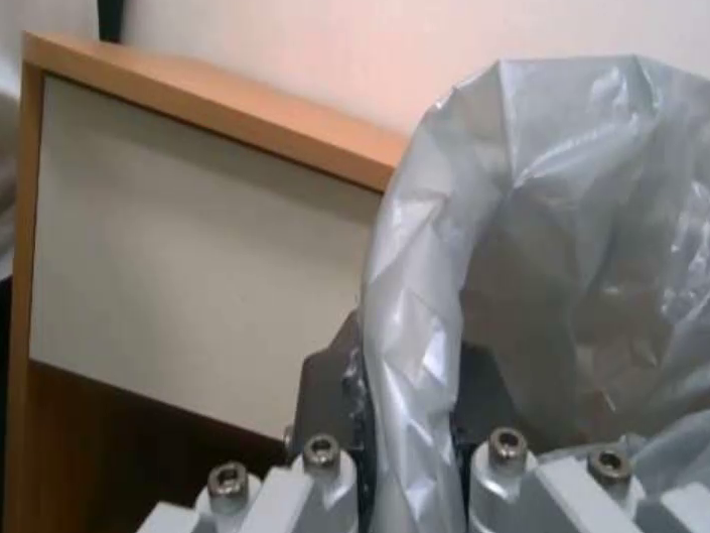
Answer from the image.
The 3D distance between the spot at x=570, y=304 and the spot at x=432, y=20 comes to 49 centimeters.
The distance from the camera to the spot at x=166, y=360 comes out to 34 centimeters.
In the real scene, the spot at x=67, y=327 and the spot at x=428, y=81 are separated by 45 centimeters, point to point.
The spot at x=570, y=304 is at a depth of 16 centimeters.
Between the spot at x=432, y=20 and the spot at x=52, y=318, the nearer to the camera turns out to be the spot at x=52, y=318.
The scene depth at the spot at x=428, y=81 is 61 centimeters.
